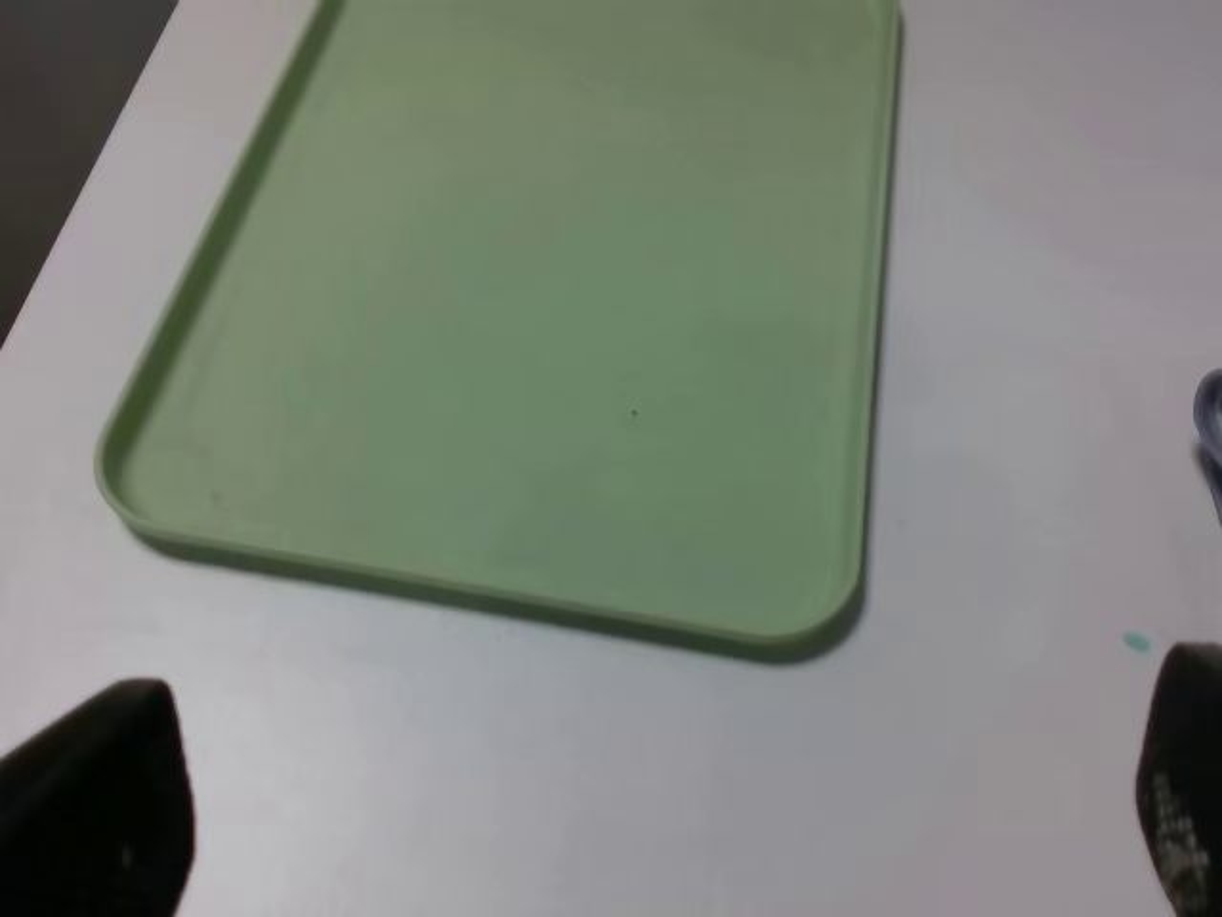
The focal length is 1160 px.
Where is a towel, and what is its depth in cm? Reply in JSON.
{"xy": [1207, 428], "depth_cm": 43.3}
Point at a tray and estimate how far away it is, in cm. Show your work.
Pixel: (533, 287)
Endpoints: (181, 285), (878, 333)
Apparent size = sqrt((878 - 181)^2 + (333 - 285)^2) = 699 px
Actual size ≈ 27.4 cm
Depth = focal length * actual size / apparent size = 1160 * 27.4 / 699 = 45.5 cm
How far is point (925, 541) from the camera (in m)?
0.413
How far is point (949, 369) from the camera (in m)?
0.458
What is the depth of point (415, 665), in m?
0.378
